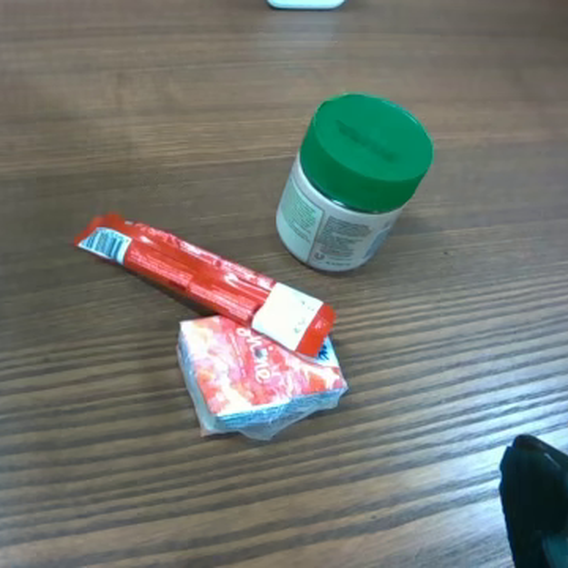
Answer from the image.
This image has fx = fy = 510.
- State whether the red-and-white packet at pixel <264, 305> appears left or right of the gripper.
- right
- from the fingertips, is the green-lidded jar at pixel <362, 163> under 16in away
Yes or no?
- yes
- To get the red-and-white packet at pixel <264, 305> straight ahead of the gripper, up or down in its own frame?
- down
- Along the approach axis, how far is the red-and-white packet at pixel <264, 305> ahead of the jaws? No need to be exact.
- 15cm
